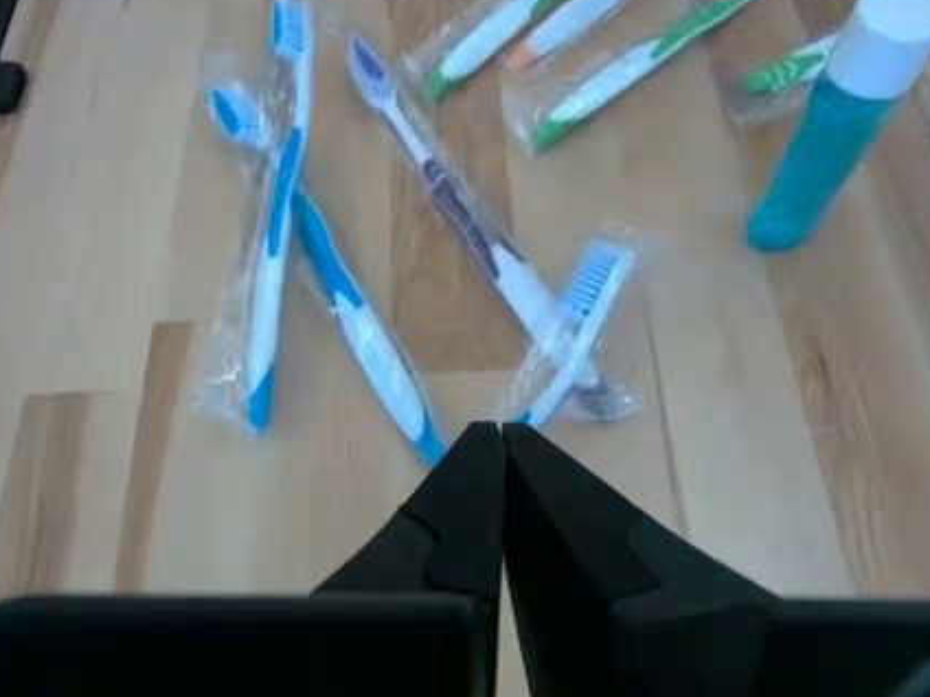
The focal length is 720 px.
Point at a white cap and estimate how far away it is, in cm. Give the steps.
Position in the image: (902, 16)
Endpoints: (851, 15), (924, 64)
Apparent size = √((924 − 851)² + (64 − 15)²) = 88 px
Real size ≈ 2.2 cm
Distance from the camera = focal length × real size ÷ apparent size = 720 × 2.2 ÷ 88 = 18.0 cm
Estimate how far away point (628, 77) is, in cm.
28.9
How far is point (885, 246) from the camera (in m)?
0.25
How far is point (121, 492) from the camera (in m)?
0.23
